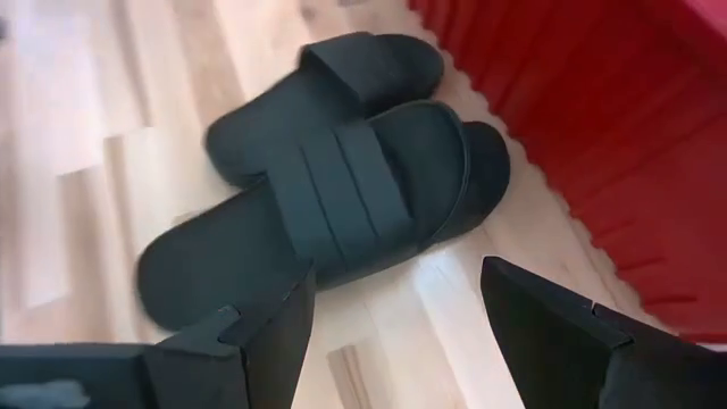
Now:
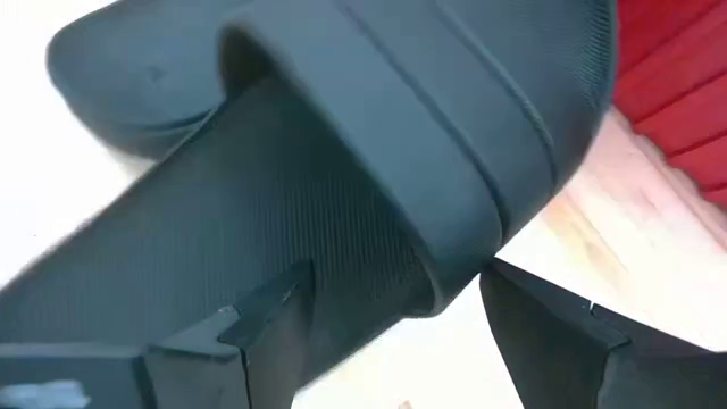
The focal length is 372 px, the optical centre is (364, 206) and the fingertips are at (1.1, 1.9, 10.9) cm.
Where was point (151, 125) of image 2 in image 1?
[243, 174]
